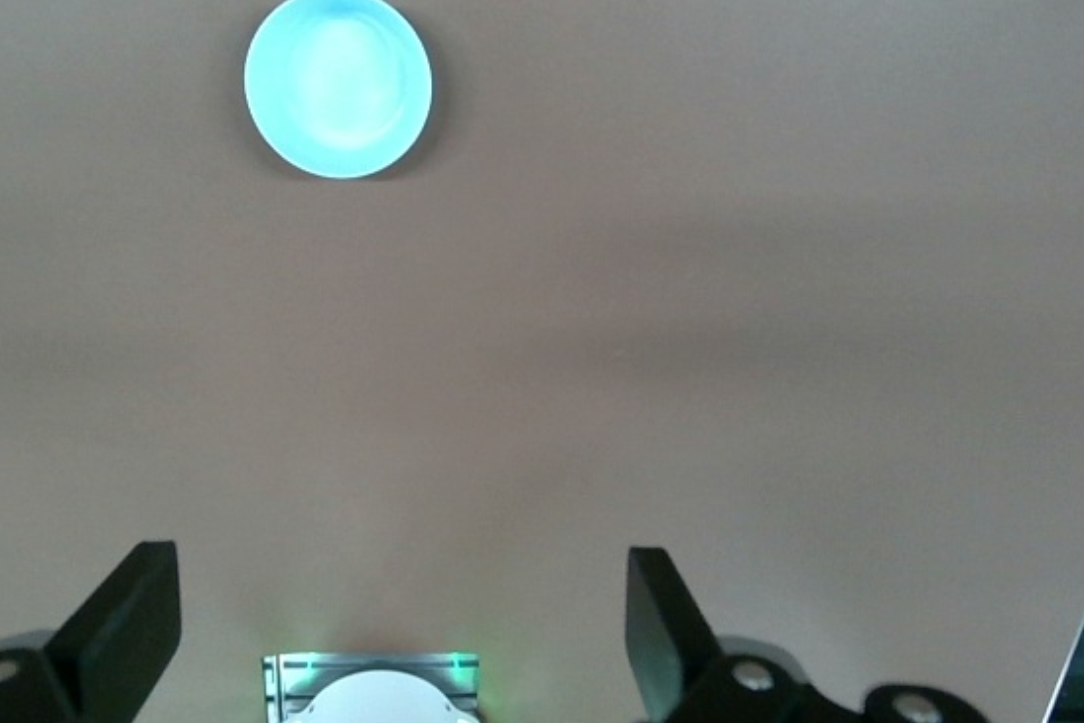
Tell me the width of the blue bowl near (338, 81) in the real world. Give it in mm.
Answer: about 122 millimetres
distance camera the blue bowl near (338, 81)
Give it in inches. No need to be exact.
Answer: about 21 inches
